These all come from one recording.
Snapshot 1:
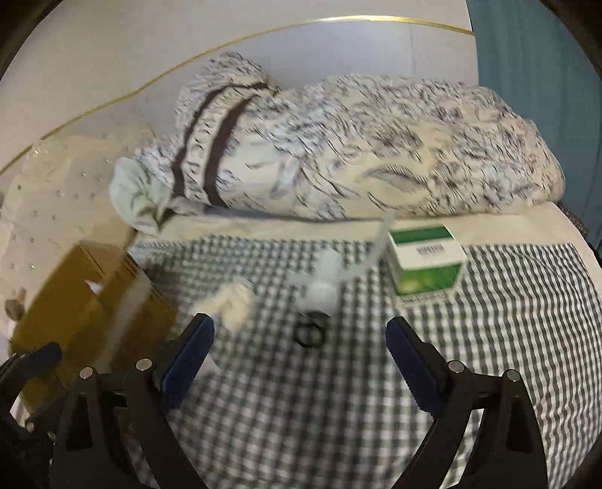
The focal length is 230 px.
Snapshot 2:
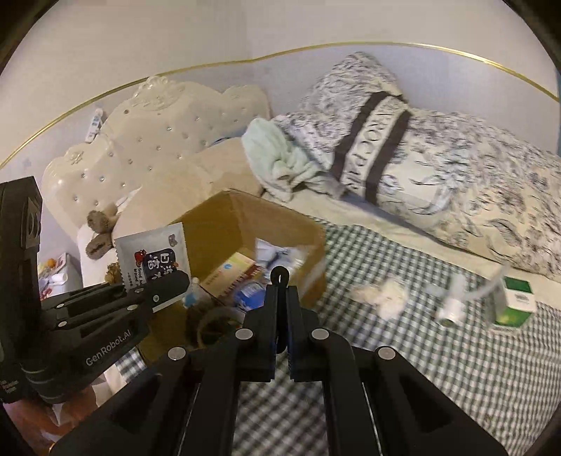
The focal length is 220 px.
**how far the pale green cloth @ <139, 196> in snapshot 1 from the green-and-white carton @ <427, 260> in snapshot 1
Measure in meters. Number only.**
0.676

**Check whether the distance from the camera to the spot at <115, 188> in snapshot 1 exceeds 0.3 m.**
Yes

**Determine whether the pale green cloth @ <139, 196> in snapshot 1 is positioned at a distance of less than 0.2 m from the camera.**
No

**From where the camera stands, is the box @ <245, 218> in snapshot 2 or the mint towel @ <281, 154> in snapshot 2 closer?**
box

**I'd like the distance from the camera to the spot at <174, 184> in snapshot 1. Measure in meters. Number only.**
0.449

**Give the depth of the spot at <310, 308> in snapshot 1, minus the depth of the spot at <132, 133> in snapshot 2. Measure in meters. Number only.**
-0.552

